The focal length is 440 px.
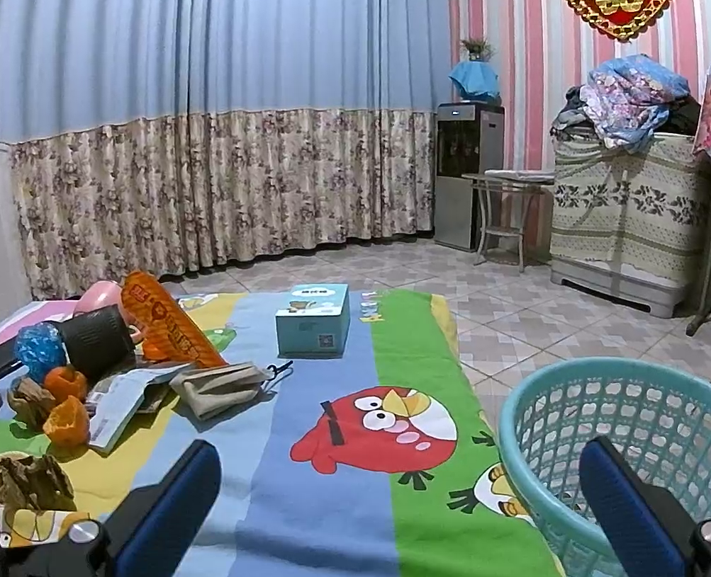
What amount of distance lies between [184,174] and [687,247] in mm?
2626

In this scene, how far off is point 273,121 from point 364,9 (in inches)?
40.95

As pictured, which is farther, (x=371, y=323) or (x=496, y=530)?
(x=371, y=323)

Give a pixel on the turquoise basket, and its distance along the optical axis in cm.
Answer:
(638, 450), 37.1 cm

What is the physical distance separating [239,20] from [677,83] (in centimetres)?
243.0

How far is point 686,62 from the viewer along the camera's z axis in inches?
63.10

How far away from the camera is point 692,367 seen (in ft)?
4.072

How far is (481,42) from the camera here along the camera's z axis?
267.6 centimetres

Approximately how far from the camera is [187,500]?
0.086 metres

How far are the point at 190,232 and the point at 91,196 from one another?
2.118 feet

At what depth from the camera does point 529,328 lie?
166.5 centimetres

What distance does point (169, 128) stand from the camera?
7.167 ft

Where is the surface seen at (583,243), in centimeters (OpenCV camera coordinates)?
(113.9, -23.9, 198.4)

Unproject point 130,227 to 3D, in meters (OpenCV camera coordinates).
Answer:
(-1.279, -0.355, 2.233)

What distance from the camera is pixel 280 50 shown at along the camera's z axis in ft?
7.901

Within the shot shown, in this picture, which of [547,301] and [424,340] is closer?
[424,340]

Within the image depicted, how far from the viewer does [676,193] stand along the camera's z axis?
4.968 ft

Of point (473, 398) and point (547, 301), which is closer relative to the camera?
point (473, 398)
